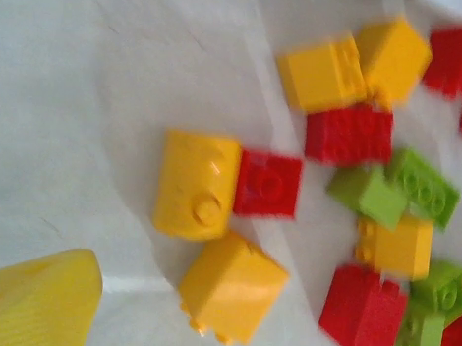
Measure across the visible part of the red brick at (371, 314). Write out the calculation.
True size ≈ 4.3 cm
Edge pixels: (326, 299), (399, 324)
Size in pixels = √((399 - 326)² + (324 - 299)²) = 77 px
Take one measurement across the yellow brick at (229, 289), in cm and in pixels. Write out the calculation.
True size ≈ 4.2 cm
Edge pixels: (192, 265), (266, 313)
Size in pixels = √((266 - 192)² + (313 - 265)²) = 88 px
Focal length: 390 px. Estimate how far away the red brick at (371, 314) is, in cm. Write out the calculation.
Distance from the camera = focal length · true size / size in pixels = 390 · 4.3 / 77 = 21.8 cm
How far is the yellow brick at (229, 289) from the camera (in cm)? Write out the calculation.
Distance from the camera = focal length · true size / size in pixels = 390 · 4.2 / 88 = 18.6 cm
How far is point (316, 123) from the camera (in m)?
0.211
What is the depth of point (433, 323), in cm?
23.8
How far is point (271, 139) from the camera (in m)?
0.210
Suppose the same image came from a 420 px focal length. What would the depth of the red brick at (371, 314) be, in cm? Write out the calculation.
Distance from the camera = focal length · true size / size in pixels = 420 · 4.3 / 77 = 23.5 cm
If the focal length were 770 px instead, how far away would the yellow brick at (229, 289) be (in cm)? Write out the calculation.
Distance from the camera = focal length · true size / size in pixels = 770 · 4.2 / 88 = 36.8 cm
